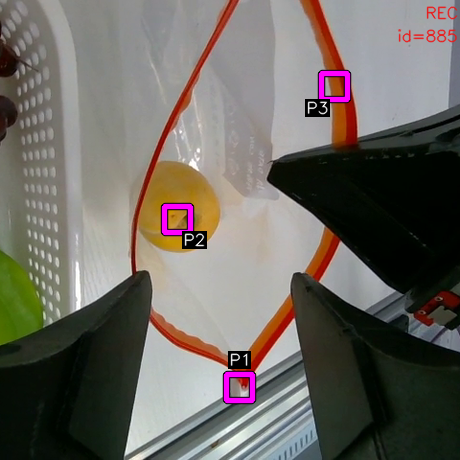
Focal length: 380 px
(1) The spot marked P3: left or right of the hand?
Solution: Right
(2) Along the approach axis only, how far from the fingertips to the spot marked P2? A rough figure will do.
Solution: 120 mm
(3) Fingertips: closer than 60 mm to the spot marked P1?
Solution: Nope
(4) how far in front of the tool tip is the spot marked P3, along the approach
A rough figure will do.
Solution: 57 mm
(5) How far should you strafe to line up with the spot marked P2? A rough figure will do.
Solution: Left 40 mm
